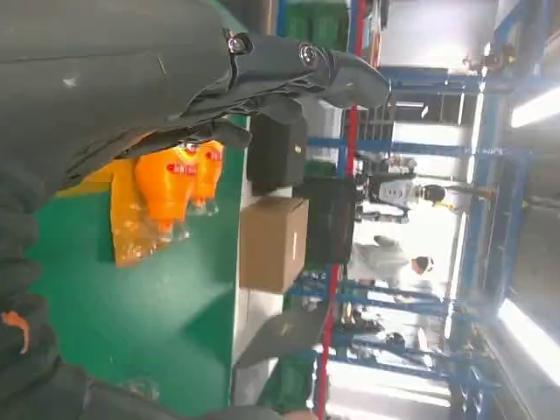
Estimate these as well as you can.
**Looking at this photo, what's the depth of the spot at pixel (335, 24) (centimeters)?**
That's 274.6 cm.

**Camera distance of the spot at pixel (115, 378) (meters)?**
0.537 m.

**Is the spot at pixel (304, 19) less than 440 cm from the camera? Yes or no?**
yes

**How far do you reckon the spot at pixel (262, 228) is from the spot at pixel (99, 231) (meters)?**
The distance is about 0.514 m.

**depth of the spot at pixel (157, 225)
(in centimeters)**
It's about 50.1 cm away.

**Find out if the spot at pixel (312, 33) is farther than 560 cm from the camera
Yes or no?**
no

